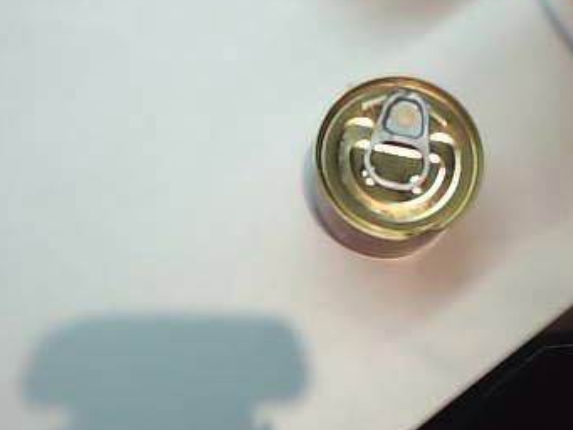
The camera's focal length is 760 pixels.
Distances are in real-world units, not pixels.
line length the spot at pixel [182, 338] to the spot at pixel [226, 146]: 0.069 metres
range to the spot at pixel [168, 355]: 0.260 metres
the spot at pixel [370, 316] camera range: 0.263 metres
the spot at pixel [442, 177] distance from lens: 0.239 metres
depth of the spot at pixel [182, 338]: 0.261 metres
Distance (the spot at pixel [370, 316], the spot at pixel [550, 66]): 0.120 metres
